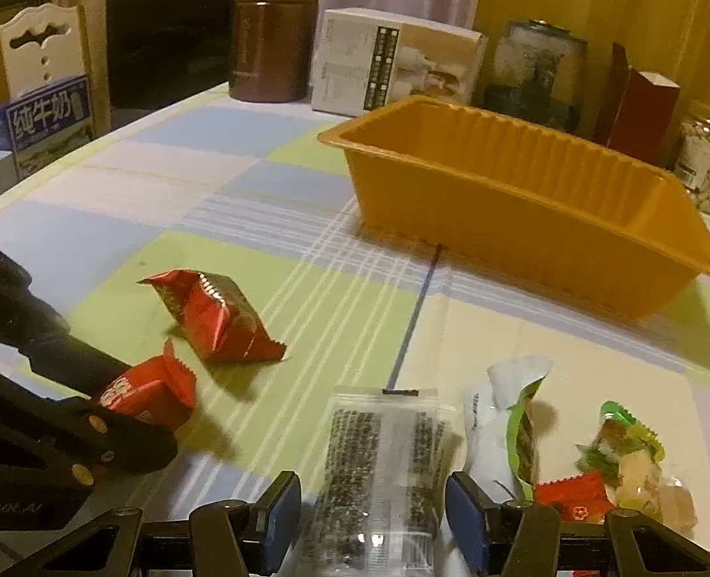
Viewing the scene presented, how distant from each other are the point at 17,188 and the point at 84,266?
0.635ft

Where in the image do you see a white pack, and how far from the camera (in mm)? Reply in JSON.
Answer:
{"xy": [494, 425], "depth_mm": 170}

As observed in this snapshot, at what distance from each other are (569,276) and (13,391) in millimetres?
297

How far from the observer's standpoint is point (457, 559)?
0.474 feet

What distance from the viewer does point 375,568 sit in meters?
0.125

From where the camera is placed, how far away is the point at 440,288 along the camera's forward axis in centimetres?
28.7

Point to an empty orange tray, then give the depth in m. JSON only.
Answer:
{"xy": [529, 212], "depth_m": 0.271}

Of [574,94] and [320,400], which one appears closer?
[320,400]

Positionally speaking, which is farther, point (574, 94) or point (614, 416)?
point (574, 94)

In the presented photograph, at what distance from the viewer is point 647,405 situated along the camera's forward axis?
0.717ft

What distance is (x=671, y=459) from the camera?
0.189 metres

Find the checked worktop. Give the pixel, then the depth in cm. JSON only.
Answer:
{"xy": [246, 205], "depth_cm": 35.0}

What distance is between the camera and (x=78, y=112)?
0.806 metres

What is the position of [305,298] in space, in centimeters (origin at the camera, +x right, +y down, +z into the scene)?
(-2.7, 0.5, 26.4)

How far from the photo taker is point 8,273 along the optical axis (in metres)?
0.146

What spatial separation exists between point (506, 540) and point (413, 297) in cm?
19.7

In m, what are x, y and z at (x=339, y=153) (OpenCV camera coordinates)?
(-0.016, -0.134, 0.465)

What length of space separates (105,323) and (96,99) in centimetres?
94.7

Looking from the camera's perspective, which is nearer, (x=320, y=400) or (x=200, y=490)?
(x=200, y=490)

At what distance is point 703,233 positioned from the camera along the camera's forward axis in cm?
27.2

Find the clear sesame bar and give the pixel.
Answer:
(378,496)
